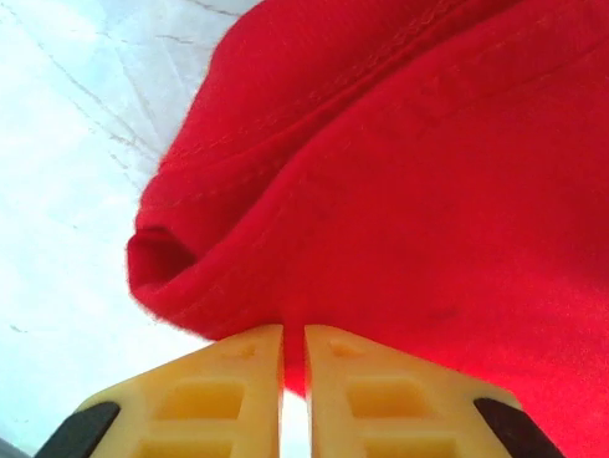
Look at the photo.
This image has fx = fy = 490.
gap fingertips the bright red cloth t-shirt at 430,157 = 45 mm
